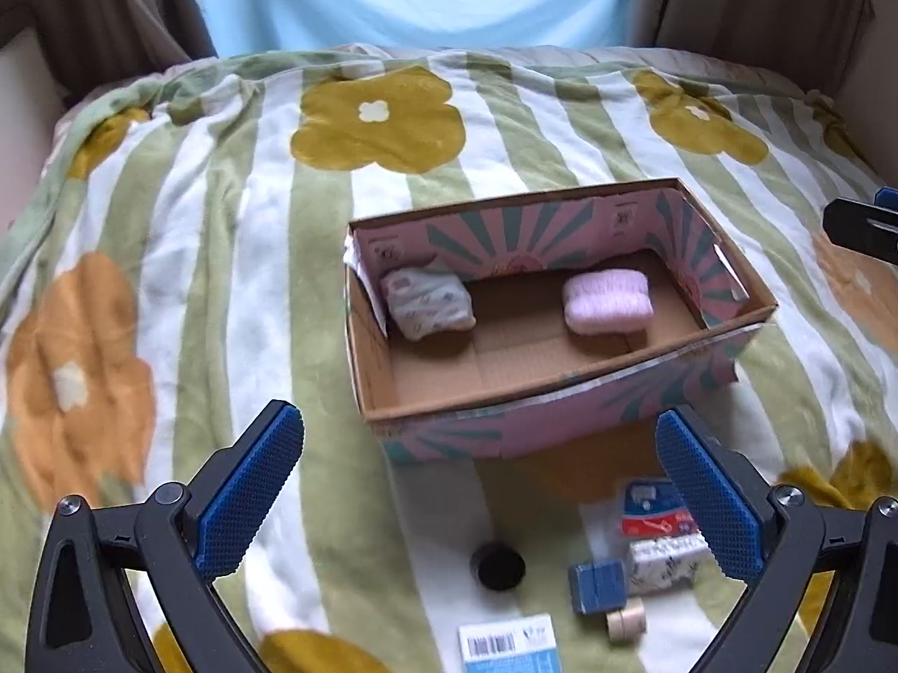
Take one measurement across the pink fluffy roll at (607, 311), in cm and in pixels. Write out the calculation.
Real size ≈ 5.9 cm
Opposite edges: (606, 270), (609, 334)
Apparent size = √((609 − 606)² + (334 − 270)²) = 64 px
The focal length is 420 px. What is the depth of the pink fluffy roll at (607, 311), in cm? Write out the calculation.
Depth = focal length × real size ÷ apparent size = 420 × 5.9 ÷ 64 = 38.7 cm
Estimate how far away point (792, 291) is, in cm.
42.2
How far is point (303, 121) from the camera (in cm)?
53.7
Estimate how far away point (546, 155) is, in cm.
54.6
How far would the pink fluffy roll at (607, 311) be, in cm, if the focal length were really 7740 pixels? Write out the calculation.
Depth = focal length × real size ÷ apparent size = 7740 × 5.9 ÷ 64 = 713.5 cm
